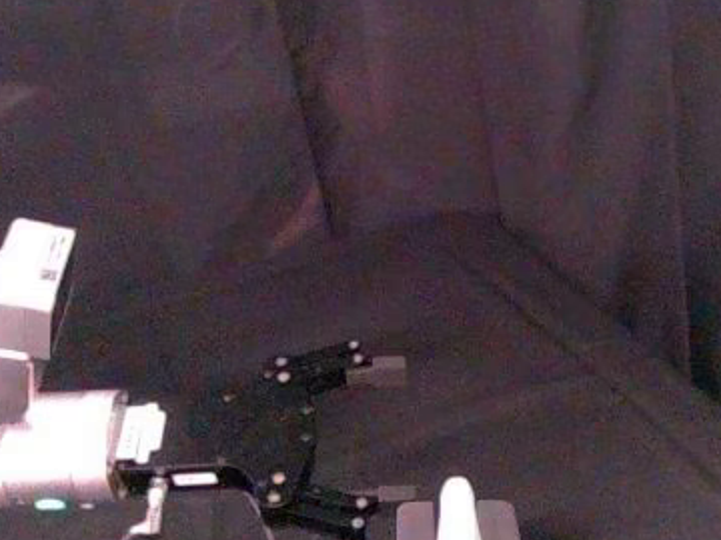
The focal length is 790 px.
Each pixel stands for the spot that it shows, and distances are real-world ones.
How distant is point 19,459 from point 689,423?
1.383 ft

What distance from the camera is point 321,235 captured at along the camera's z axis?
87.6 centimetres

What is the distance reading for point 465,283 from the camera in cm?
75.5

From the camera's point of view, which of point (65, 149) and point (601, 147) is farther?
point (601, 147)

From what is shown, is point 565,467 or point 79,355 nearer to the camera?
point 565,467

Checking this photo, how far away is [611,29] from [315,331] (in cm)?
42.2

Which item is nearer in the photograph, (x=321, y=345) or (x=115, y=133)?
(x=321, y=345)

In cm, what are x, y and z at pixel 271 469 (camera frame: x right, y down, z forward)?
(-4.4, 9.9, 39.9)

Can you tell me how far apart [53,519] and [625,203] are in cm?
63.9

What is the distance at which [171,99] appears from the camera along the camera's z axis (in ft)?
2.528

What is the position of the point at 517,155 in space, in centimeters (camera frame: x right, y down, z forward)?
(17.3, -12.6, 85.1)

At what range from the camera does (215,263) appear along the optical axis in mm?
860

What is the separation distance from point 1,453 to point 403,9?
0.555 metres

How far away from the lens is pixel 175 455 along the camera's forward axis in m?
0.408

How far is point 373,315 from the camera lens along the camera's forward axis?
73.1 centimetres

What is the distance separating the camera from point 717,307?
86.6 centimetres

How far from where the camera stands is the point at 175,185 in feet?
2.664

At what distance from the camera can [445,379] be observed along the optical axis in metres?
0.628

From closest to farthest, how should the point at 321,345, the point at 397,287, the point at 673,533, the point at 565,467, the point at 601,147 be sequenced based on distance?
the point at 673,533
the point at 565,467
the point at 321,345
the point at 397,287
the point at 601,147

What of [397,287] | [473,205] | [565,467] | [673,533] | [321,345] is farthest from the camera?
[473,205]

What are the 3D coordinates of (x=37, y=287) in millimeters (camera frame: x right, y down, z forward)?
(-122, 6, 305)

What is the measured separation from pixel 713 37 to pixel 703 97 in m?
0.062

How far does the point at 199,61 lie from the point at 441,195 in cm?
29.9
